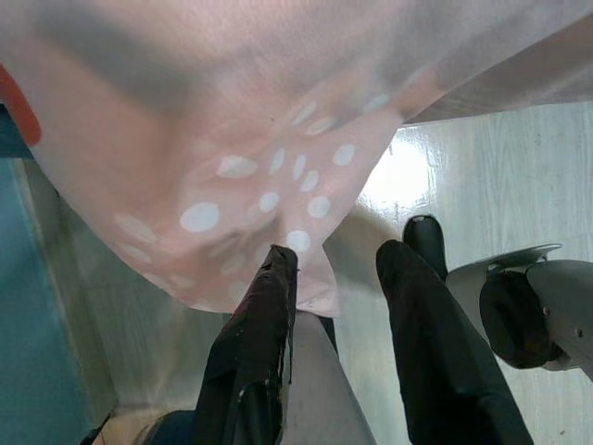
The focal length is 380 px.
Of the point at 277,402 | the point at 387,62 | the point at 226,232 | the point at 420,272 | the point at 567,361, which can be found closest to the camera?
the point at 277,402

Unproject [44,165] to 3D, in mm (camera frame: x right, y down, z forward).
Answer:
(-77, -17, 114)

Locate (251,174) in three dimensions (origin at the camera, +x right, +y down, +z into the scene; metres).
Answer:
(-0.017, -0.017, 0.139)

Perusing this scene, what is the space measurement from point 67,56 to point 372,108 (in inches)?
4.75

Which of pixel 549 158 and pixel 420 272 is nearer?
pixel 420 272

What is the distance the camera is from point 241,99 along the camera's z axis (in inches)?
3.88

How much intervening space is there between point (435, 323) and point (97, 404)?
71.8 cm

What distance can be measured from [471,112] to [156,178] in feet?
0.751

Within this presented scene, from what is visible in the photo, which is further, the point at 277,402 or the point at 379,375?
the point at 379,375

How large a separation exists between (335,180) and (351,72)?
0.097 metres

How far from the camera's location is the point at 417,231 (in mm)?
633

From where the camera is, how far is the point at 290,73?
3.93 inches

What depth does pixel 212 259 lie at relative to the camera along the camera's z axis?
0.168 meters

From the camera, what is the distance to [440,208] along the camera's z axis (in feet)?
2.105

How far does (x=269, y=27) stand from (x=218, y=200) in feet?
0.222

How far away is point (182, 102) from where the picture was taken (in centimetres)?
9.3

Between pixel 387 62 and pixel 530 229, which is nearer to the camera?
pixel 387 62

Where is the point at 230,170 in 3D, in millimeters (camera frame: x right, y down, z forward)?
(-23, -17, 126)

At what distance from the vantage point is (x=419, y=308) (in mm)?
76

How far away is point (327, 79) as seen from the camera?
0.113m

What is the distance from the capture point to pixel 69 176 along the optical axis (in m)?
0.114

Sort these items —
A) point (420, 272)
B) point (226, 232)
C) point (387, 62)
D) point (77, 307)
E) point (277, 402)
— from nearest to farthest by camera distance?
1. point (277, 402)
2. point (420, 272)
3. point (387, 62)
4. point (226, 232)
5. point (77, 307)

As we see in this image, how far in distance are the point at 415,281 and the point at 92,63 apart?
3.34 inches
